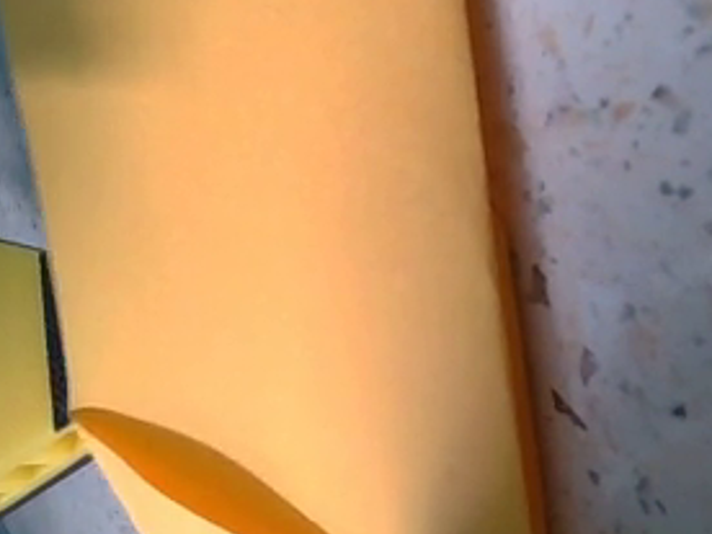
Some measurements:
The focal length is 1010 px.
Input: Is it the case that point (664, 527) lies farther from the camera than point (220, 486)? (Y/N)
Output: N
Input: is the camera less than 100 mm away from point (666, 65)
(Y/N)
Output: Y
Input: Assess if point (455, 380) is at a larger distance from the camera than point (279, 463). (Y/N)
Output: N
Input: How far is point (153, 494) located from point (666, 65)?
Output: That's roughly 100 mm.
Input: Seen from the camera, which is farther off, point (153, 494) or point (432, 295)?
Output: It would be point (153, 494).
